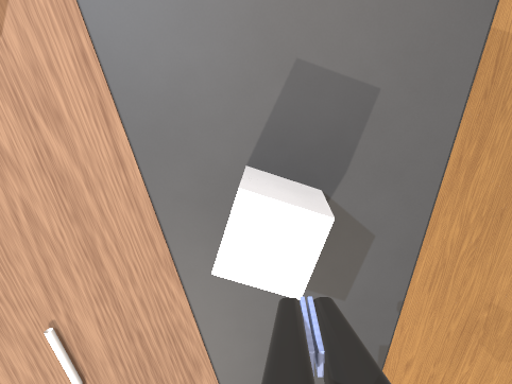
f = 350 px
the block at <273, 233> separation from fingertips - 2 inches
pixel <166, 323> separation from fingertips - 5 inches
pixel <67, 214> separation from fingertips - 6 inches
